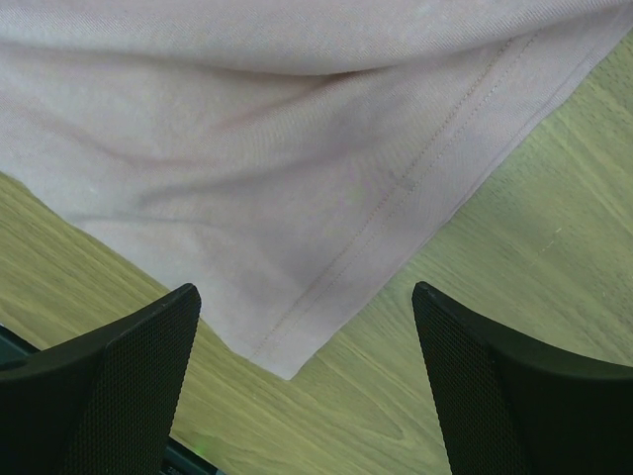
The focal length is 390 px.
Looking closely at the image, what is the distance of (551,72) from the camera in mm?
149

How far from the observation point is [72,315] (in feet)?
0.736

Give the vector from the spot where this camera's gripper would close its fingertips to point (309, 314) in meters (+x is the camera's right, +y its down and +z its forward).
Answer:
(0.001, 0.020, 0.057)

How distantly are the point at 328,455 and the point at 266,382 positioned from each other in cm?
7.0

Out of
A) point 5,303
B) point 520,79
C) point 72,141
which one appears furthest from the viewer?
point 5,303

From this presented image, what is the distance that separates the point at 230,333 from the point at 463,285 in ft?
0.412

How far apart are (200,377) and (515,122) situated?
215mm

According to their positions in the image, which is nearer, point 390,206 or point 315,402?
point 390,206

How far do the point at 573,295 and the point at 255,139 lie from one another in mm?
168

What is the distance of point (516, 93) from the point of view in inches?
6.02

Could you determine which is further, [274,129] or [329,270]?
[329,270]

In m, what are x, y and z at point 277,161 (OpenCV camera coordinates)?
(-0.019, -0.035, 0.174)

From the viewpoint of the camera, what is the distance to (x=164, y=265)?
203mm

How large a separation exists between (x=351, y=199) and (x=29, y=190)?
162 mm

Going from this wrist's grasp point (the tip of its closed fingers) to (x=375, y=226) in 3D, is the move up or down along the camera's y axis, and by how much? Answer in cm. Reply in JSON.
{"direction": "up", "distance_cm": 2.6}

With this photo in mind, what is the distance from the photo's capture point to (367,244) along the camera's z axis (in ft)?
0.612

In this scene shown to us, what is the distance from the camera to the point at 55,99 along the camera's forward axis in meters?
0.172

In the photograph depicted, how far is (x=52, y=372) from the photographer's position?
7.0cm

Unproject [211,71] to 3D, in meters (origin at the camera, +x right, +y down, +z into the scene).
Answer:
(-0.045, -0.070, 0.161)

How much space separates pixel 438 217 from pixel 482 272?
0.037 m

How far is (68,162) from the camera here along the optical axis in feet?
0.604

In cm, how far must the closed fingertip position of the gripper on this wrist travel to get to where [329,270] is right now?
4.7

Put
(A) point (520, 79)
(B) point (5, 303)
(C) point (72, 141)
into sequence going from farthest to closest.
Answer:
(B) point (5, 303) > (C) point (72, 141) > (A) point (520, 79)

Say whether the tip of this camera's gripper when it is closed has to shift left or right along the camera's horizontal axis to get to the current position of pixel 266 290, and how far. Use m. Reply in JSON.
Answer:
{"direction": "left", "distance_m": 0.021}

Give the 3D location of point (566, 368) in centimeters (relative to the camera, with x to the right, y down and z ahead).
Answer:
(4.3, 2.2, 6.6)

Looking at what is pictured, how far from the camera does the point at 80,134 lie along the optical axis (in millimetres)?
178

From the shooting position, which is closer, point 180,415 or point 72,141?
point 72,141
